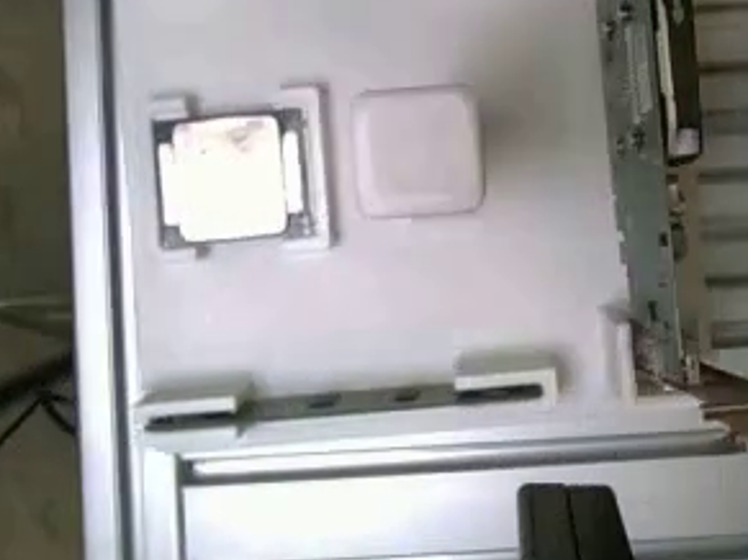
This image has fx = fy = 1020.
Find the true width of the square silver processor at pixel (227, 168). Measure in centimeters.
roughly 5.1cm
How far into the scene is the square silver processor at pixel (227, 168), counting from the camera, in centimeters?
It's 35.2cm away.
